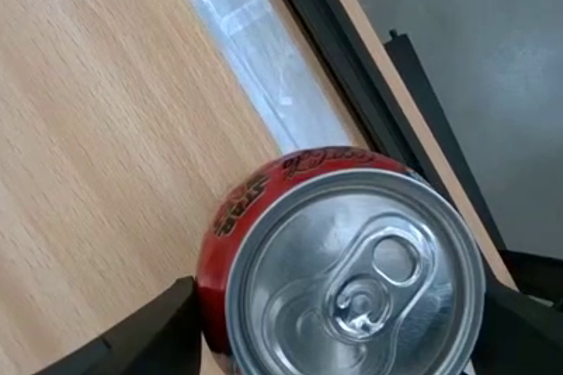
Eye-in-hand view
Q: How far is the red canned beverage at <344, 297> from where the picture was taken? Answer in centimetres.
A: Around 9.5 cm.
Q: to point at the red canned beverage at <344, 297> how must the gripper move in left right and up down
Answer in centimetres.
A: 0.0 cm right / 0.9 cm up.
